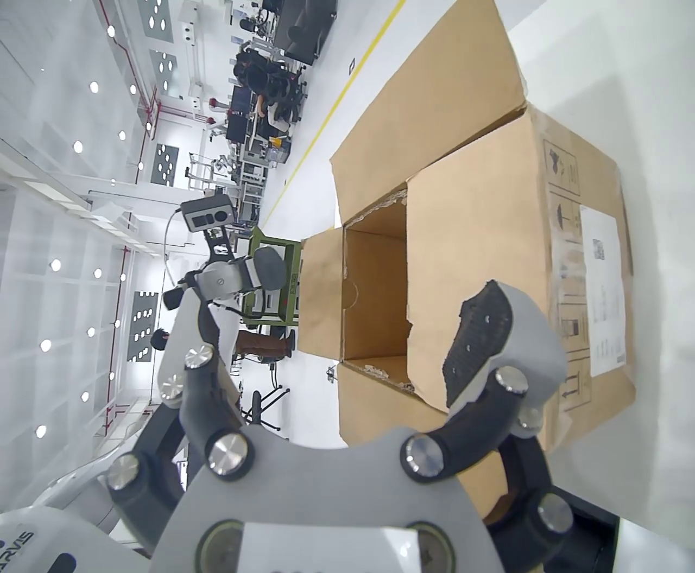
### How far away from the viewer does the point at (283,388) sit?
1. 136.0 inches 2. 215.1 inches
1

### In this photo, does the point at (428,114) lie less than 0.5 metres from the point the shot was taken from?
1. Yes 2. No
1

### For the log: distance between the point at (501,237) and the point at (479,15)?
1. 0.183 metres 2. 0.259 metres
1

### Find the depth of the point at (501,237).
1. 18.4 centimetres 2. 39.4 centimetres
1

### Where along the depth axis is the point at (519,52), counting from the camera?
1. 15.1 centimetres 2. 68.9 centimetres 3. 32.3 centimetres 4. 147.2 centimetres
3

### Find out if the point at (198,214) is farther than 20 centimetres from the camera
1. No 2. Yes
2

